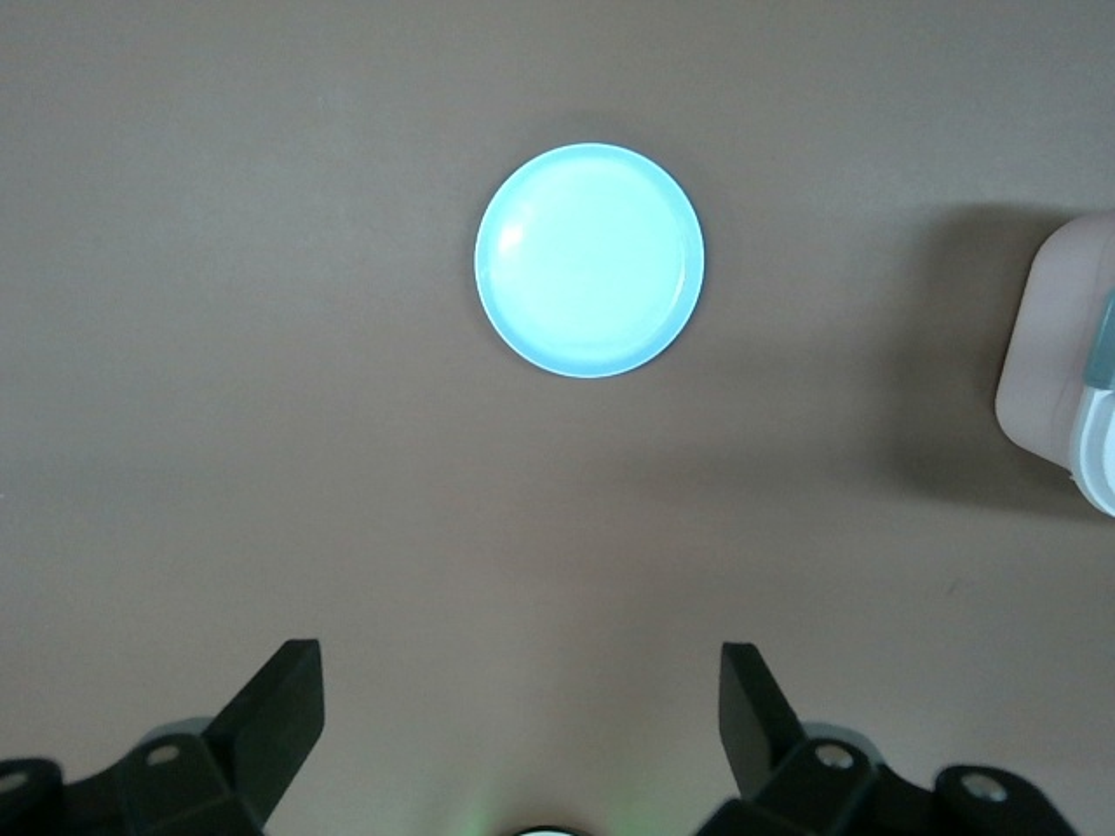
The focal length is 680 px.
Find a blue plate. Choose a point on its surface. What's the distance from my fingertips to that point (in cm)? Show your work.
Where the fingertips would meet: pixel (520, 680), depth ≈ 16.4 cm
Blue plate: pixel (589, 248), depth ≈ 55.8 cm
Ahead = object depth - fingertip depth = 55.8 - 16.4 = 39.4 cm
Right of the fingertips ≈ 3.2 cm
Down from the fingertips ≈ -20.9 cm
Straight-line distance = sqrt(ahead^2 + right^2 + down^2) = sqrt(39.4^2 + 3.2^2 + (-20.9)^2) = 44.7 cm
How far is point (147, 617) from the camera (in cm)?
64.3
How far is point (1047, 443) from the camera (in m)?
0.50
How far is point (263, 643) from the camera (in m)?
0.65
